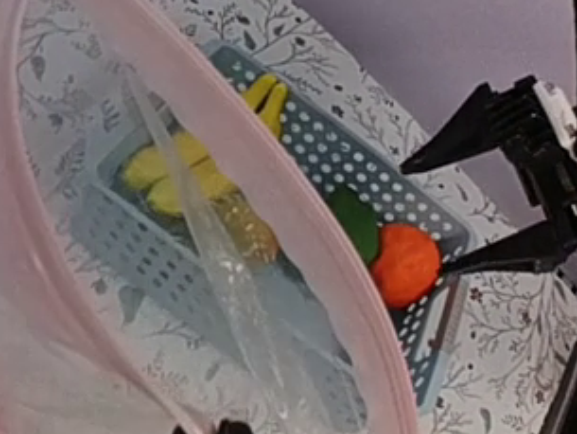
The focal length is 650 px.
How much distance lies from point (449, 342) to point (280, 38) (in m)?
0.413

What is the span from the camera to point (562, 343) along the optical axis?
0.690 meters

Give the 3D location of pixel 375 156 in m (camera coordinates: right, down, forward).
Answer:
(0.076, -0.052, 0.559)

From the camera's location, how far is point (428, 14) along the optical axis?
2.490 feet

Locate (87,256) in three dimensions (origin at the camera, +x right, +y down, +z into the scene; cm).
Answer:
(-14.4, 3.1, 45.1)

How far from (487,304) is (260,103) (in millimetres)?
322

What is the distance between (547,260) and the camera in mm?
355

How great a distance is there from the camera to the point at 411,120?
2.526 feet

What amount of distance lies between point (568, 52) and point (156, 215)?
1.692 ft

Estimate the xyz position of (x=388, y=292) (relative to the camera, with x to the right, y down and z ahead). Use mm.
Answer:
(83, 64, 533)

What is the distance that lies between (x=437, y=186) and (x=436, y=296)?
0.214 m

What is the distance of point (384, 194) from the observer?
578 mm

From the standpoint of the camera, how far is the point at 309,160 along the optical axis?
0.581m

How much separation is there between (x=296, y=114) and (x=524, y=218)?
1.279 ft

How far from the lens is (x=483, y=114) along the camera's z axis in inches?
14.47

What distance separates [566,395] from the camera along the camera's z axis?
64.5 cm

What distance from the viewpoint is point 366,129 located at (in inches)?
28.00
